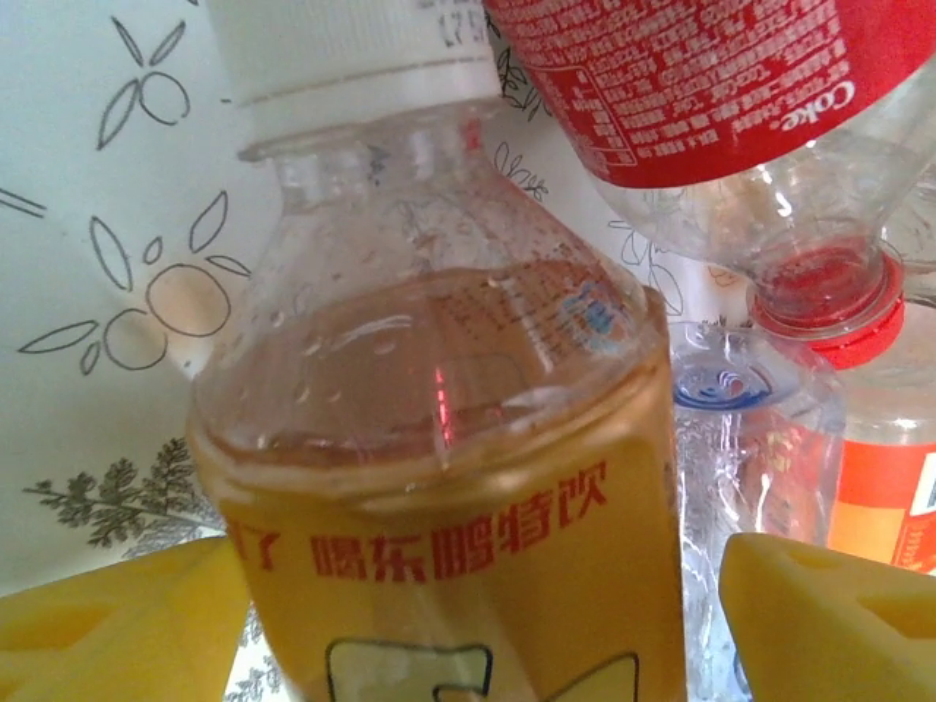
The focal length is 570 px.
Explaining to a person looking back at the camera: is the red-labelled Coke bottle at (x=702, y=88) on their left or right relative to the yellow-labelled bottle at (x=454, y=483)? Left.
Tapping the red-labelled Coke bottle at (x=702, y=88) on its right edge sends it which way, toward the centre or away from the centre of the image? Toward the centre.
